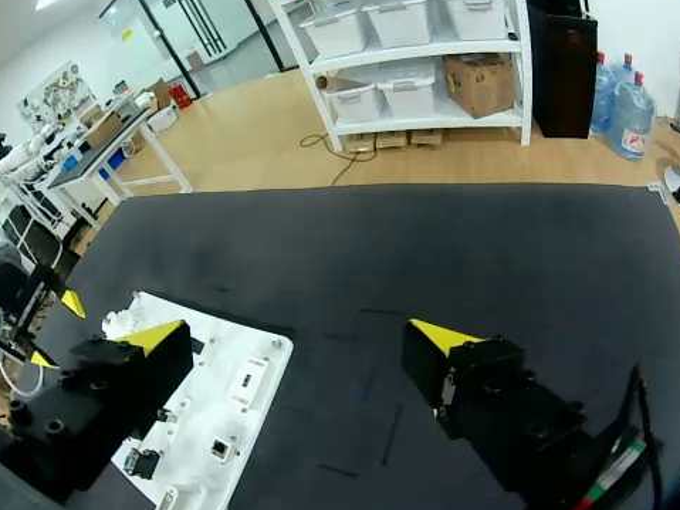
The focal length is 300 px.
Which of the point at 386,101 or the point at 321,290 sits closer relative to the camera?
the point at 321,290

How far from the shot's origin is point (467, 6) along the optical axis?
809 millimetres

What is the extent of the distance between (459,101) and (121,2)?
3.849 metres

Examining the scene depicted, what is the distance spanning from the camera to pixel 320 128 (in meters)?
1.873

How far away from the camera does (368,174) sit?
1485 mm

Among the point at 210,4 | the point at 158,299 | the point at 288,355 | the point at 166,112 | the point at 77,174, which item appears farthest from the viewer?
the point at 166,112

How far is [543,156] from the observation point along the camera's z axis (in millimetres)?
1185

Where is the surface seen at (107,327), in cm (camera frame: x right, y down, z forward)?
(-32.9, 11.7, 32.9)

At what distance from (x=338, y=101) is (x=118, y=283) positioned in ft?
4.472

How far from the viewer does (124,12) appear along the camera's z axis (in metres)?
1.948

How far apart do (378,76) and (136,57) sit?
3358 mm

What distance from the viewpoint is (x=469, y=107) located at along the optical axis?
126.3cm

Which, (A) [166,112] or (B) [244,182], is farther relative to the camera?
(A) [166,112]

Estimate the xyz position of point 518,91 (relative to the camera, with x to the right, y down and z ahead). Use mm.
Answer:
(932, -779, 1152)

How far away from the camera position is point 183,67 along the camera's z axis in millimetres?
2746

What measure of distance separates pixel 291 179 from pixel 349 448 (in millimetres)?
1555

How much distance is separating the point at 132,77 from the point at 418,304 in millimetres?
4288

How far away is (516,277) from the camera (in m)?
0.260

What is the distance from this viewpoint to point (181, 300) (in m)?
0.383

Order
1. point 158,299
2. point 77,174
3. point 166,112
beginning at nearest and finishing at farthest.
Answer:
point 158,299
point 77,174
point 166,112

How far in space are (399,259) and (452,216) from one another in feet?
0.266

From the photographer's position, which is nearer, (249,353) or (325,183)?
(249,353)

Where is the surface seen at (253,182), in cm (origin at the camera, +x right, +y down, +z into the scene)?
(-52.2, -43.5, 172.9)
